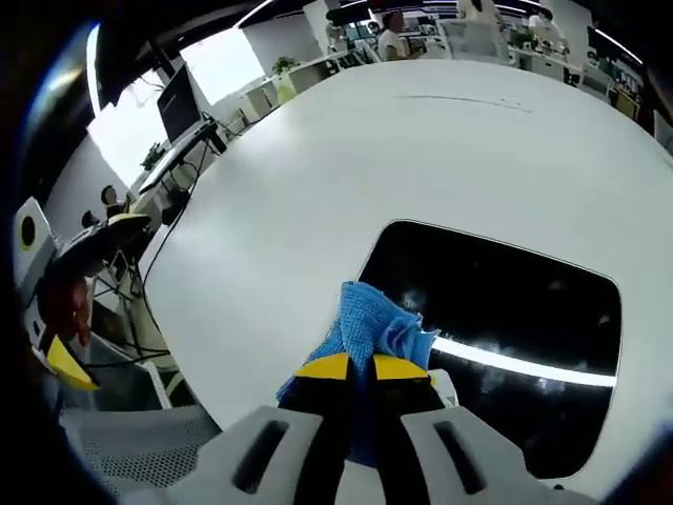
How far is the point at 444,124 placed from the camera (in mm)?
262

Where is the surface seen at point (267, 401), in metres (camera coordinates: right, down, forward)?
(-0.060, 0.109, 0.131)

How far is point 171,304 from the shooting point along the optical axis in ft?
0.762

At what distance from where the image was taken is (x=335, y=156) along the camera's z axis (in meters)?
0.285

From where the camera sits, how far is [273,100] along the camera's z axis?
11.507ft

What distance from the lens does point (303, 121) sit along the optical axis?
0.436 m

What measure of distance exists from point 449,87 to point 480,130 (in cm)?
25.5

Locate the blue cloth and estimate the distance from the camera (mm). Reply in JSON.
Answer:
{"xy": [373, 326], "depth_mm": 105}

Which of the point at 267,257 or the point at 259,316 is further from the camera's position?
the point at 267,257

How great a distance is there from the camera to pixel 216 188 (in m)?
0.389

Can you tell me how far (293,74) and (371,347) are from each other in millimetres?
4091

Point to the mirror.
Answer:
(506, 316)

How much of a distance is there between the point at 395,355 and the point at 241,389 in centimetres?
13.2

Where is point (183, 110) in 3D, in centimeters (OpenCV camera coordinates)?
(-51.4, -45.2, 43.3)

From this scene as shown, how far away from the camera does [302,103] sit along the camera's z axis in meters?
0.576

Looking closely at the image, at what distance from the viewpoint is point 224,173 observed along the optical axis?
0.427 meters

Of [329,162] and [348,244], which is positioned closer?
[348,244]

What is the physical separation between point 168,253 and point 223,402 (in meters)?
0.332

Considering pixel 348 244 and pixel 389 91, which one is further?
pixel 389 91
